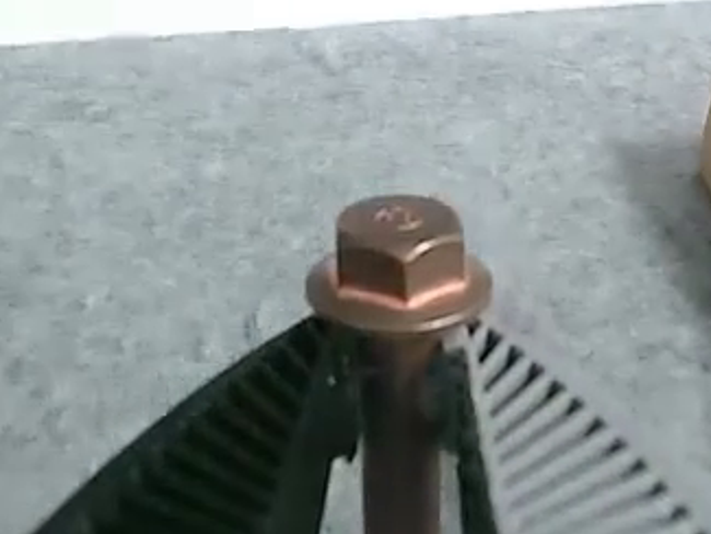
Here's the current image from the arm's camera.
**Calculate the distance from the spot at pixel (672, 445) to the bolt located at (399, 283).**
approximately 0.193 m

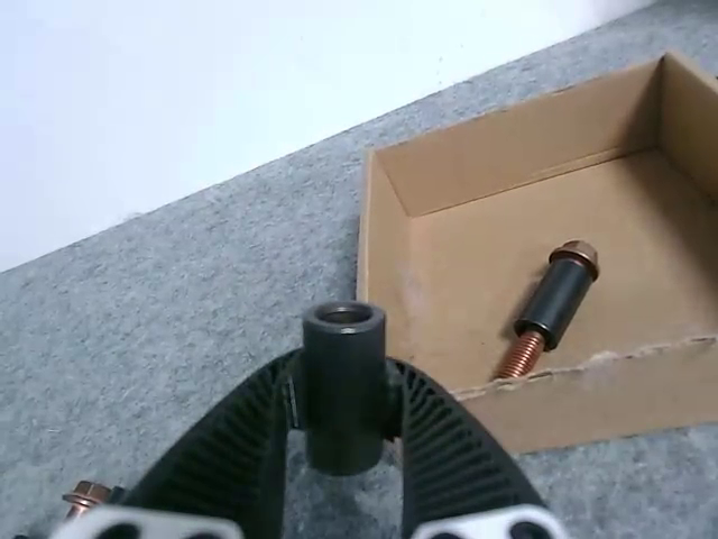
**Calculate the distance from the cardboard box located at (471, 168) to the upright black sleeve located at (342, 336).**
approximately 0.181 m

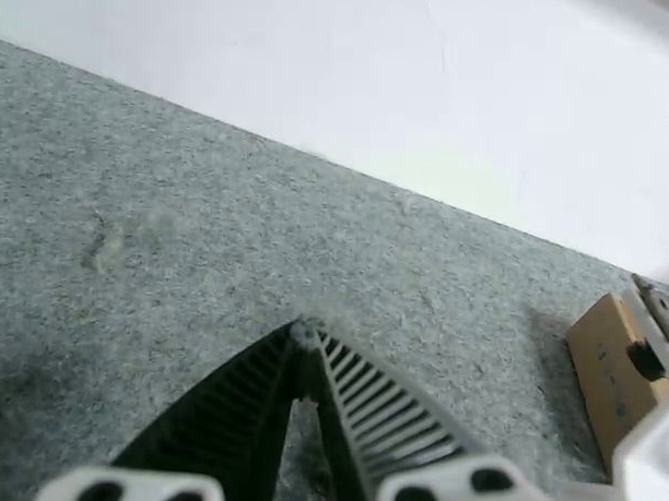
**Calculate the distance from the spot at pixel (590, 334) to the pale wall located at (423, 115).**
approximately 0.224 m

